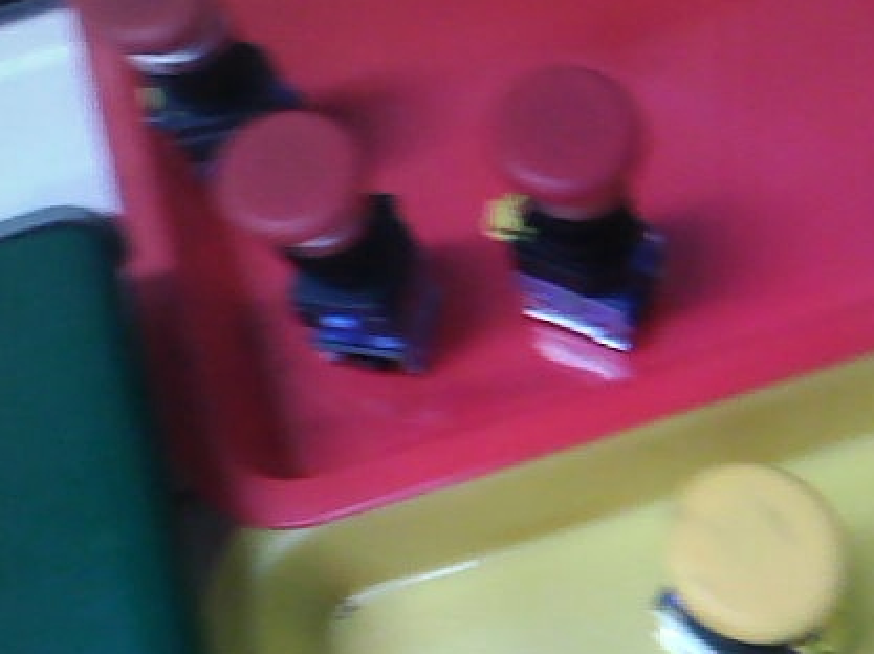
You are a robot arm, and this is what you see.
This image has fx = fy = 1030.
The true width of the red button at (566,126) is 1.4 in.
The estimated depth of the red button at (566,126) from the camera is 9.8 in.
